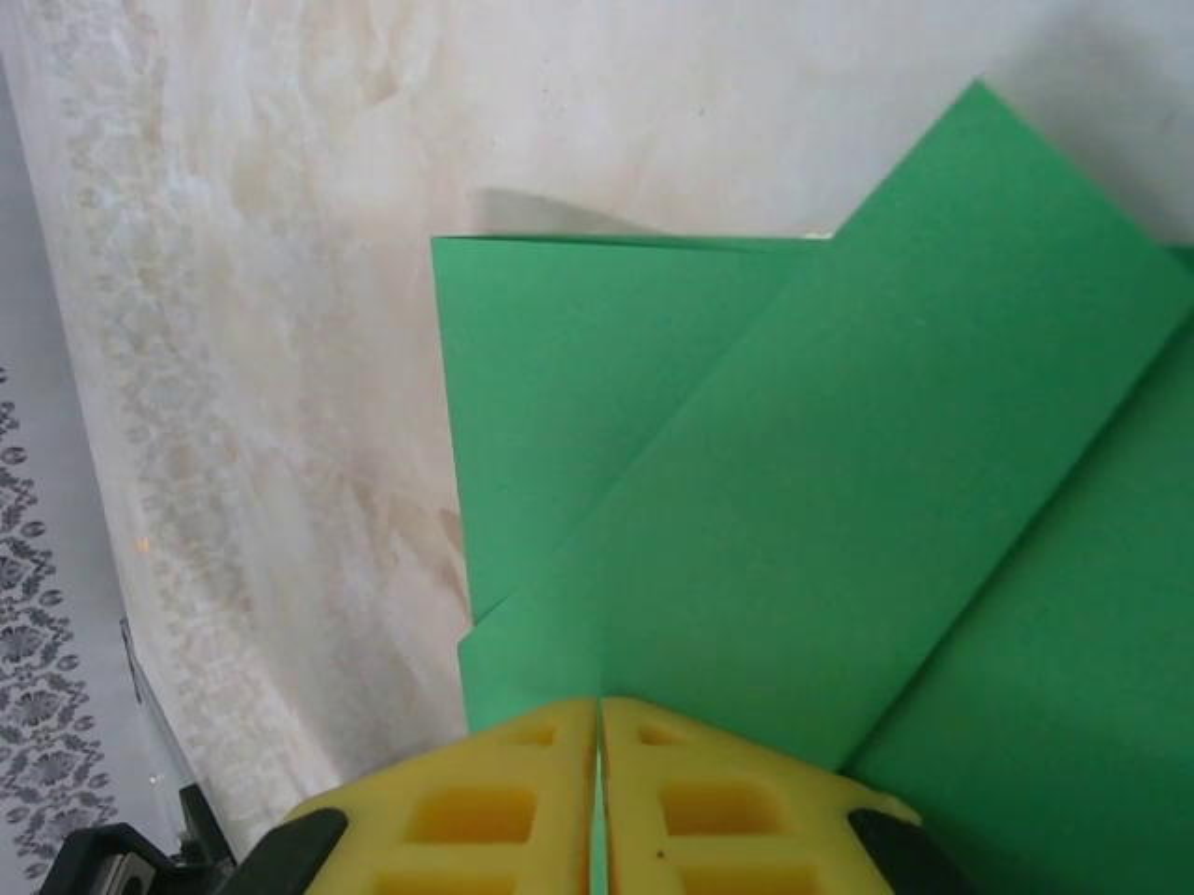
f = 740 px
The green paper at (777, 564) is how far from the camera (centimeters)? Roughly 7.0 centimeters.
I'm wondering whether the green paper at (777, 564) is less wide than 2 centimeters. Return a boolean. False
